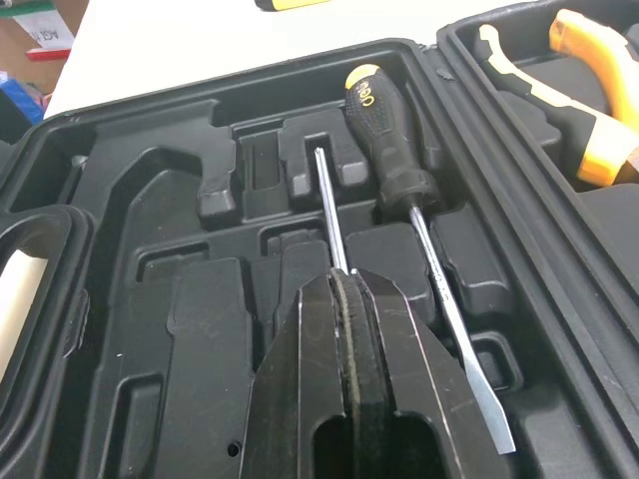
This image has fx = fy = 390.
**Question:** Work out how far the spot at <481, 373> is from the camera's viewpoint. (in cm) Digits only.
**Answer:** 9.3

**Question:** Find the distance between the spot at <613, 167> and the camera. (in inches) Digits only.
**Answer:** 4.8

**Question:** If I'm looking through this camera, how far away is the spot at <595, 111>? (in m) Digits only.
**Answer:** 0.130

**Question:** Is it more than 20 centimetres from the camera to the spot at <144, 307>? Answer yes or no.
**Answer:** no

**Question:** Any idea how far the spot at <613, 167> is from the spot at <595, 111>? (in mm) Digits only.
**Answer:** 22

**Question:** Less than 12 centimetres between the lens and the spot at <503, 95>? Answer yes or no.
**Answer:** no

